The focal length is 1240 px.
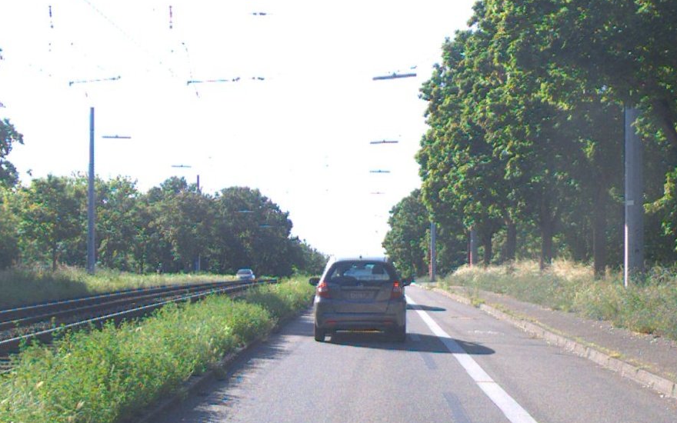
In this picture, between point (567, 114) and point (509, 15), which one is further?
point (567, 114)

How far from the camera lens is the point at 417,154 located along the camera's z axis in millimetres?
71983

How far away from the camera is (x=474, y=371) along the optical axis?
16.6m

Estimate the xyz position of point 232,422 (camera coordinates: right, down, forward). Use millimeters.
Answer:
(-969, 1851, 11458)

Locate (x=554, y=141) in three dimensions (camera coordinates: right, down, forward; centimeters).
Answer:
(592, -184, 3388)

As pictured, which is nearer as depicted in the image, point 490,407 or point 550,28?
point 490,407

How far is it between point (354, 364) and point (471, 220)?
2275 inches

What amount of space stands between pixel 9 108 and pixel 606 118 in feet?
81.8

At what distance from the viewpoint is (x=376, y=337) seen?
23377 millimetres

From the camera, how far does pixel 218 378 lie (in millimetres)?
15265

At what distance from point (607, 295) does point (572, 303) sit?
10.1 feet

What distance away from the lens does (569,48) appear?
22.5 metres

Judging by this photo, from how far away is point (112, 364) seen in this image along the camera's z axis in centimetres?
1056

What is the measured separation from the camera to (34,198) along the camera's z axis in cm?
7114

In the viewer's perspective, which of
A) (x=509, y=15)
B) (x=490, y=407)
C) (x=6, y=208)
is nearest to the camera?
(x=490, y=407)

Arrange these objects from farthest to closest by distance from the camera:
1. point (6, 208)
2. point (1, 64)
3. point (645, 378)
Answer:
point (6, 208) → point (1, 64) → point (645, 378)

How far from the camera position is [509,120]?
3678 centimetres

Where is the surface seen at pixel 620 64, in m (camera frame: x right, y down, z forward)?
(4.98, -2.48, 21.77)

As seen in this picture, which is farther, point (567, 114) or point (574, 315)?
point (567, 114)

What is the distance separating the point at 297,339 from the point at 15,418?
15.2 metres

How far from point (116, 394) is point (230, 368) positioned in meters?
6.02

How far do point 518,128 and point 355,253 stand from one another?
531 inches

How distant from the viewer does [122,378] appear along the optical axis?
10.2 metres
